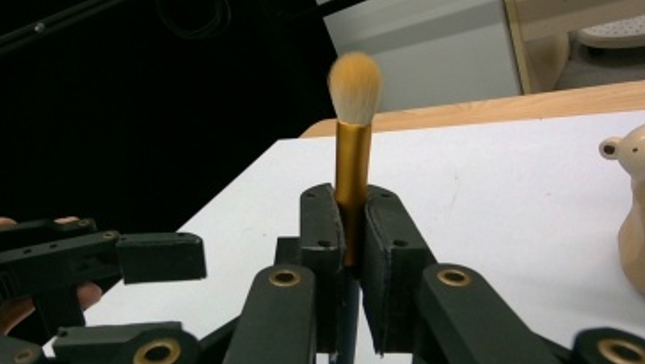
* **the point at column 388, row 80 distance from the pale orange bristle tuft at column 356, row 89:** 167.3cm
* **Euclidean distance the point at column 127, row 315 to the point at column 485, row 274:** 36.5cm
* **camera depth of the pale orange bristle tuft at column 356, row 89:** 8.7cm
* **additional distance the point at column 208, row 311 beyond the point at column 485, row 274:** 9.6cm
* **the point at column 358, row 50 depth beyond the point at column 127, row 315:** 127.3cm
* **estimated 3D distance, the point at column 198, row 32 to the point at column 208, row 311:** 127.7cm
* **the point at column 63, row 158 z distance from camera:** 109.9cm
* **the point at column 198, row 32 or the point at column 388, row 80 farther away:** the point at column 388, row 80
